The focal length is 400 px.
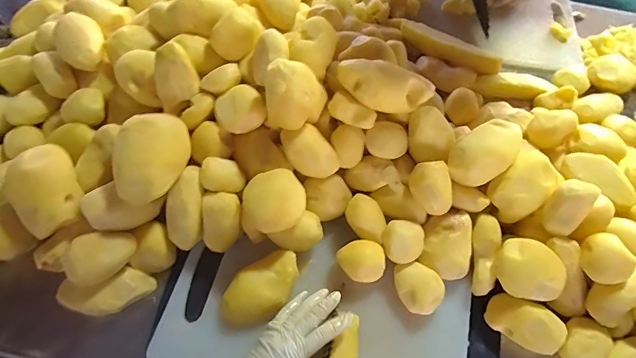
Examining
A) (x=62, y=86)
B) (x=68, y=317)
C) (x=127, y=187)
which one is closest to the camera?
(x=127, y=187)

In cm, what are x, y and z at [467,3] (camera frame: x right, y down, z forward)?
(29.9, -35.1, 80.9)

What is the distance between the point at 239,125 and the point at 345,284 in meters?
0.258

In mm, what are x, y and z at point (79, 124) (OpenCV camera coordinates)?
(-338, -78, 573)

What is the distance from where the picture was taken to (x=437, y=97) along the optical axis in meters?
0.651

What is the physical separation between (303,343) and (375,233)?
174 millimetres

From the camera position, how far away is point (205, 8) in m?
0.571

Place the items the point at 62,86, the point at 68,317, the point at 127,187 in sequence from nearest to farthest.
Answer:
the point at 127,187, the point at 68,317, the point at 62,86

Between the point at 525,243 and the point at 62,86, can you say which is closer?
the point at 525,243

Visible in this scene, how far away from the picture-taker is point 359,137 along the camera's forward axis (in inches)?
22.72

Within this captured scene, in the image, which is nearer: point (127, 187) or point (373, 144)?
point (127, 187)

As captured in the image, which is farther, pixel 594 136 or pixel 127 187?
pixel 594 136

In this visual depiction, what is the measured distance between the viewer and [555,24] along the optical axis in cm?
81.7

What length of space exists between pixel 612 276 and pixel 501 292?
127 mm

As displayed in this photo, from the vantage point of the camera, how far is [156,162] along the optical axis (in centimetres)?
48.5

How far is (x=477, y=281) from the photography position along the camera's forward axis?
1.777 ft

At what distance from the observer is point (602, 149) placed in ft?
1.991

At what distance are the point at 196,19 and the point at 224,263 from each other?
0.349 meters

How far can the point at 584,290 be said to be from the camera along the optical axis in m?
0.532

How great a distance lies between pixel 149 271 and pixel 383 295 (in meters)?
0.318

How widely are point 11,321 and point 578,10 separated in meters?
1.173

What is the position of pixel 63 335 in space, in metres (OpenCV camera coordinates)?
(-0.330, 0.202, 0.524)

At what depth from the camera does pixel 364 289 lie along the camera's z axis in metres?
0.553
